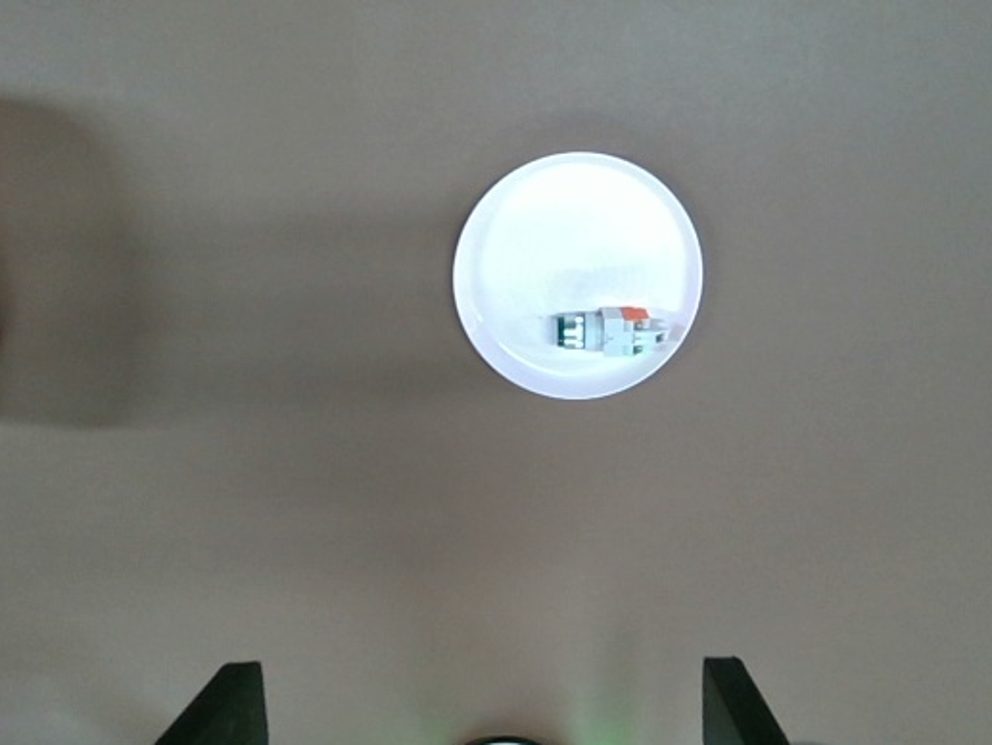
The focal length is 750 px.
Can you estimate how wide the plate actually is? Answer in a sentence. In reality, the plate is 18.5 centimetres wide.
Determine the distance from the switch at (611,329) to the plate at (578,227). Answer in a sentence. Between the switch and the plate, the distance is 8.0 centimetres.
